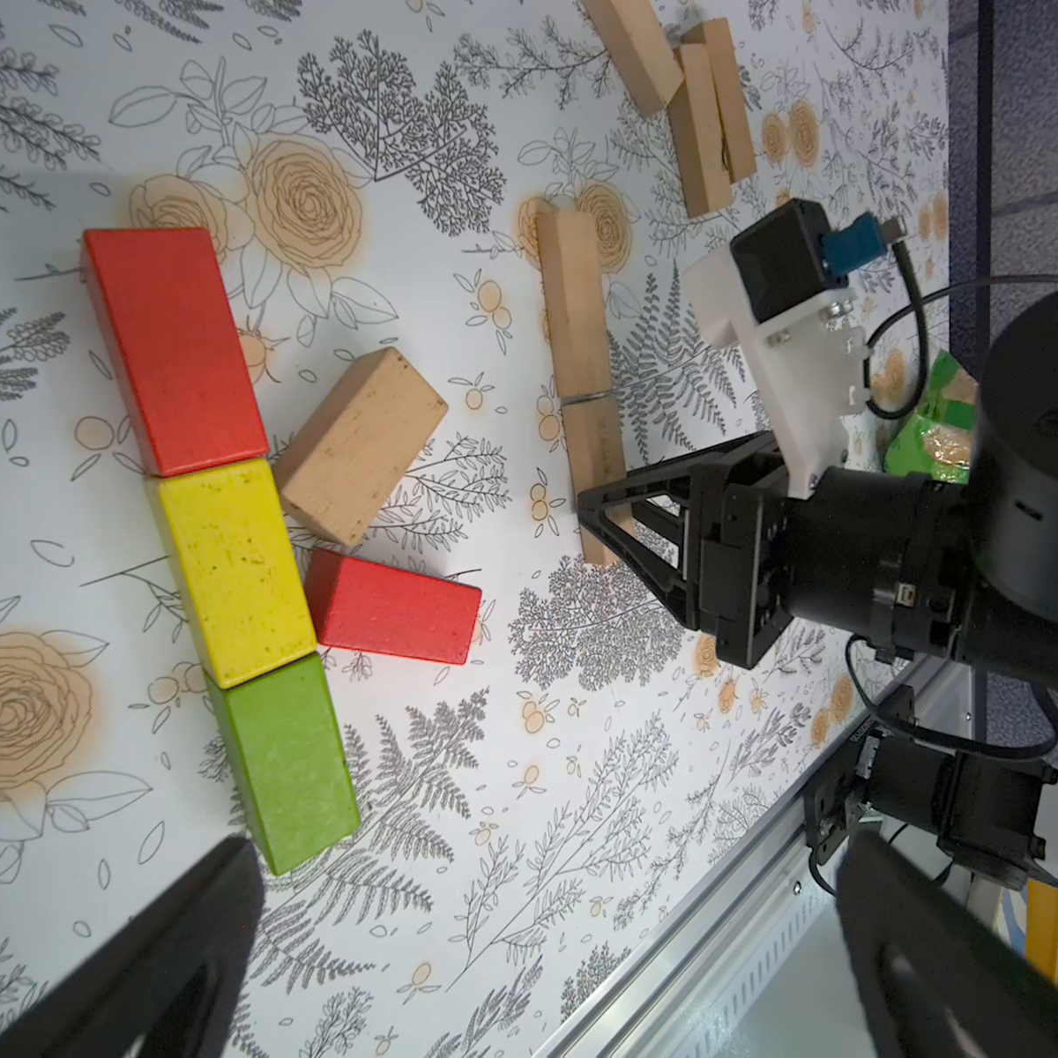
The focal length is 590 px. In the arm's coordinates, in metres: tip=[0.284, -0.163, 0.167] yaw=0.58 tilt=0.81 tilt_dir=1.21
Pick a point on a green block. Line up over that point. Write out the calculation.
Green block: pixel (276, 718)
Where the gripper would land: (294, 691)
Offset right in the picture: about -0.005 m
Offset up in the picture: about -0.006 m
Picture right, in the arm's axes = (cos(yaw), sin(yaw)) = (cos(0.58), sin(0.58)) = (0.836, 0.548)
Picture up, in the arm's axes = (-sin(yaw), cos(yaw)) = (-0.548, 0.836)
Move = offset right * picture right + offset up * picture up = -0.005 * (0.836, 0.548) + (-0.006) * (-0.548, 0.836) = (-0.001, -0.008) m
New position = tip + move = (0.284, -0.163) + (-0.001, -0.008) = (0.283, -0.171) m
Length of the move = sqrt((-0.001)^2 + (-0.008)^2) = 0.008 m
Lined up to begin with (within 0.02 m)? 0.008 < 0.02, so yes
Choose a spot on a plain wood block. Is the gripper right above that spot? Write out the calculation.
Plain wood block: pixel (364, 435)
Where the gripper would land: (294, 691)
Offset right in the picture: about 0.022 m
Offset up in the picture: about 0.076 m
Picture right, in the arm's axes = (cos(yaw), sin(yaw)) = (cos(0.58), sin(0.58)) = (0.836, 0.548)
Picture up, in the arm's axes = (-sin(yaw), cos(yaw)) = (-0.548, 0.836)
Move = offset right * picture right + offset up * picture up = 0.022 * (0.836, 0.548) + 0.076 * (-0.548, 0.836) = (-0.023, 0.076) m
New position = tip + move = (0.284, -0.163) + (-0.023, 0.076) = (0.261, -0.087) m
Length of the move = sqrt((-0.023)^2 + 0.076^2) = 0.079 m
Lined up (within 0.02 m)? 0.079 >= 0.02, so no
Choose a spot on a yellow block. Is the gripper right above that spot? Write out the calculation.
Yellow block: pixel (217, 509)
Where the gripper would land: (294, 691)
Offset right in the picture: about -0.021 m
Offset up in the picture: about 0.053 m
Picture right, in the arm's axes = (cos(yaw), sin(yaw)) = (cos(0.58), sin(0.58)) = (0.836, 0.548)
Picture up, in the arm's axes = (-sin(yaw), cos(yaw)) = (-0.548, 0.836)
Move = offset right * picture right + offset up * picture up = -0.021 * (0.836, 0.548) + 0.053 * (-0.548, 0.836) = (-0.047, 0.033) m
New position = tip + move = (0.284, -0.163) + (-0.047, 0.033) = (0.237, -0.130) m
Length of the move = sqrt((-0.047)^2 + 0.033^2) = 0.057 m
Lined up (within 0.02 m)? 0.057 >= 0.02, so no
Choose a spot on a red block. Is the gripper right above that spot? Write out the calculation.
Red block: pixel (152, 273)
Where the gripper would land: (294, 691)
Offset right in the picture: about -0.036 m
Offset up in the picture: about 0.111 m
Picture right, in the arm's axes = (cos(yaw), sin(yaw)) = (cos(0.58), sin(0.58)) = (0.836, 0.548)
Picture up, in the arm's axes = (-sin(yaw), cos(yaw)) = (-0.548, 0.836)
Move = offset right * picture right + offset up * picture up = -0.036 * (0.836, 0.548) + 0.111 * (-0.548, 0.836) = (-0.091, 0.073) m
New position = tip + move = (0.284, -0.163) + (-0.091, 0.073) = (0.193, -0.090) m
Length of the move = sqrt((-0.091)^2 + 0.073^2) = 0.117 m
Lined up (within 0.02 m)? 0.117 >= 0.02, so no
